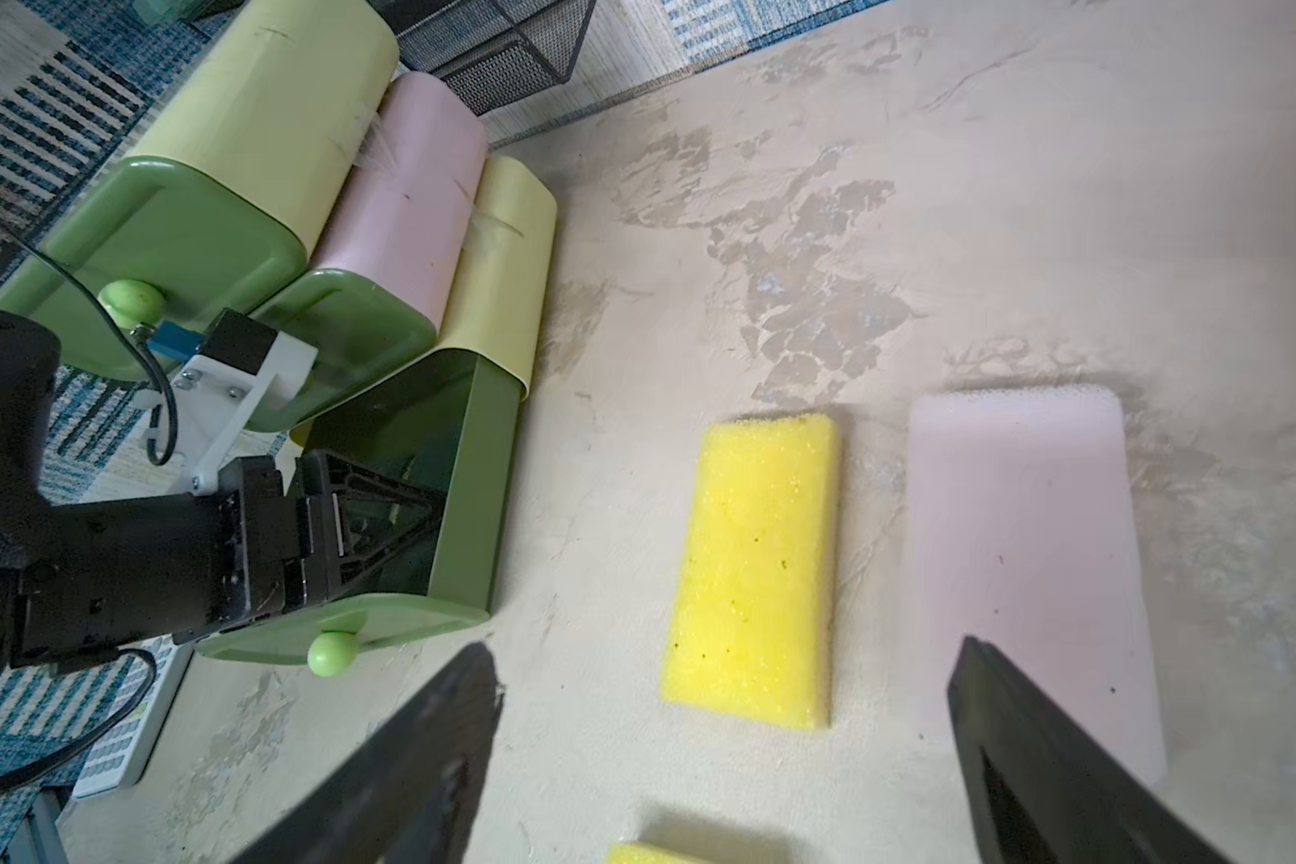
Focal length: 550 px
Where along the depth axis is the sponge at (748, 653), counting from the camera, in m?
Roughly 0.217 m.
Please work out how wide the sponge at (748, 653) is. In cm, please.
6.8 cm
